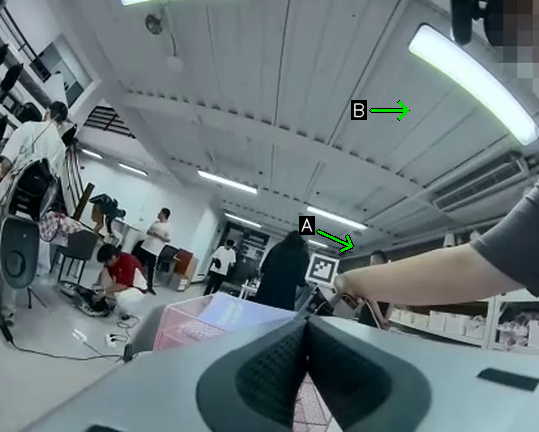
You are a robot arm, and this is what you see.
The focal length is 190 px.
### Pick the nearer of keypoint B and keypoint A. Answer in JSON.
{"value": "keypoint B"}

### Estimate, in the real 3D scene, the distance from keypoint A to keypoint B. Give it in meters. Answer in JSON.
{"value_m": 3.80}

